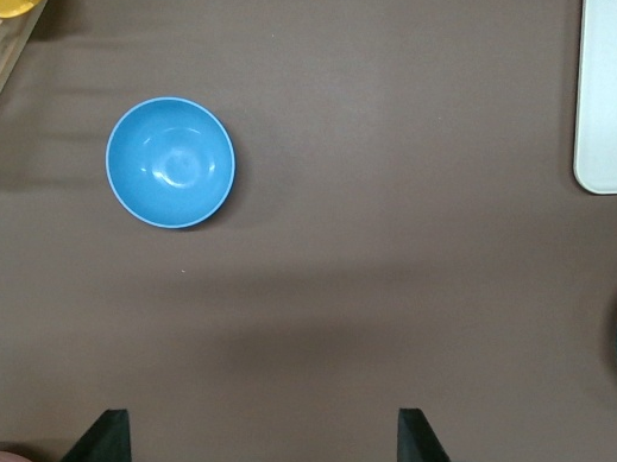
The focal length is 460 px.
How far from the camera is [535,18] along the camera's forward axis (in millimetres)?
521

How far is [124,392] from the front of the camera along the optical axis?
555mm

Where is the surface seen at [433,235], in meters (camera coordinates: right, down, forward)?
(0.146, 0.006, 0.544)

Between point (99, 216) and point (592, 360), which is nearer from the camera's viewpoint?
point (99, 216)

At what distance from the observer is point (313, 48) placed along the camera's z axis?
1.696 feet

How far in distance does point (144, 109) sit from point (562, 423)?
2.037 feet

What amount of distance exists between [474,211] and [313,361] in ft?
0.858

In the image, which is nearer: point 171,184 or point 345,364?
point 171,184

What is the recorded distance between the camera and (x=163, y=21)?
509 millimetres

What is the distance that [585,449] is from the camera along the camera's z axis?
1.906 ft

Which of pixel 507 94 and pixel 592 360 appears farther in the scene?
pixel 592 360

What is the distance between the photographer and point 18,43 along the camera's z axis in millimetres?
496

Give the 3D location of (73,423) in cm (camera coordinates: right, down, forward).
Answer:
(-29.6, 24.2, 55.7)

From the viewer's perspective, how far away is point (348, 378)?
1.839ft

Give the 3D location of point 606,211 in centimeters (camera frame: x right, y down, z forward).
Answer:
(34.9, -2.2, 54.7)

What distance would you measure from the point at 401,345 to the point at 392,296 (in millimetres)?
62

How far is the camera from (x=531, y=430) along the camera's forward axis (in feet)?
1.889

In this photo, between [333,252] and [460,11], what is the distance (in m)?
0.302

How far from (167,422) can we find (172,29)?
46.6 centimetres

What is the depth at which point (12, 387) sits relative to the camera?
55.0 centimetres

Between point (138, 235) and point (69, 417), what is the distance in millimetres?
250
